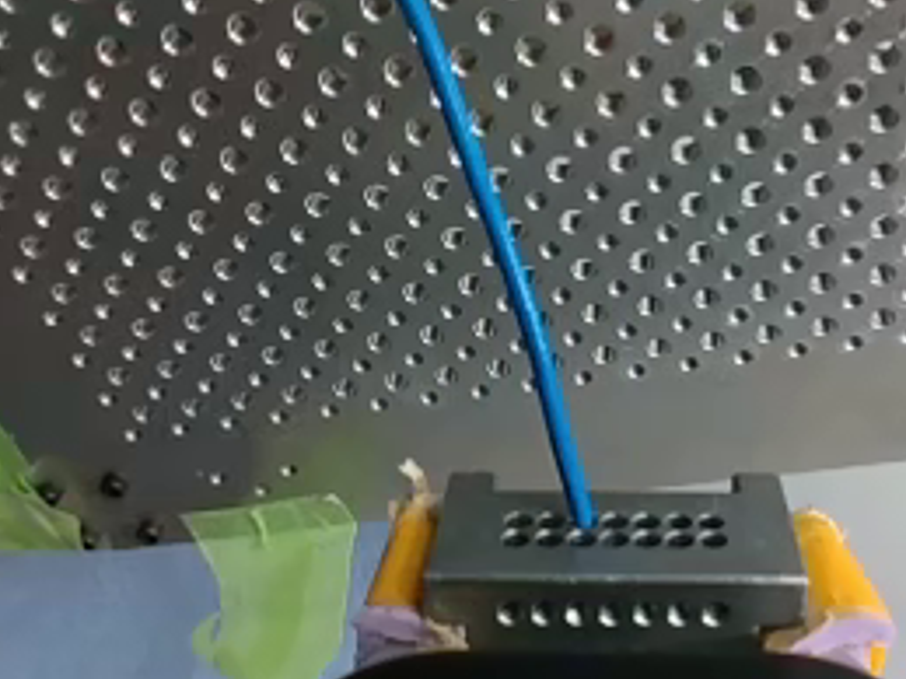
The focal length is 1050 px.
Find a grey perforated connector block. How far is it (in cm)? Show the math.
Pixel: (683, 572)
Opposite edges: (432, 560), (802, 565)
Size in pixels = √((802 − 432)² + (565 − 560)²) = 370 px
Real size ≈ 3.9 cm
Depth = focal length × real size ÷ size in pixels = 1050 × 3.9 ÷ 370 = 11.1 cm
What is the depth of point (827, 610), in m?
0.11
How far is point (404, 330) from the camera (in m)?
0.38
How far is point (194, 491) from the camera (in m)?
0.44
